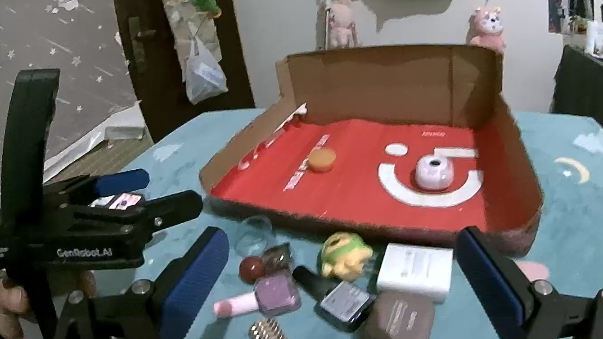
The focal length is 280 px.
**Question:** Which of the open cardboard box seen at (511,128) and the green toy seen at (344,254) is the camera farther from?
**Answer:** The open cardboard box.

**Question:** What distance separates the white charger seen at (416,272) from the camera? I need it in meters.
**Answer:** 0.198 meters.

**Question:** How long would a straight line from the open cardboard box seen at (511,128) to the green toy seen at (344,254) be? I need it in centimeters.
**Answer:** 23.5 centimeters.

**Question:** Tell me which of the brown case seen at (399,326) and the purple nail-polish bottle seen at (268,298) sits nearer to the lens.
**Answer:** The brown case.

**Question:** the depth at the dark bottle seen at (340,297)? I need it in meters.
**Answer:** 0.193 meters.

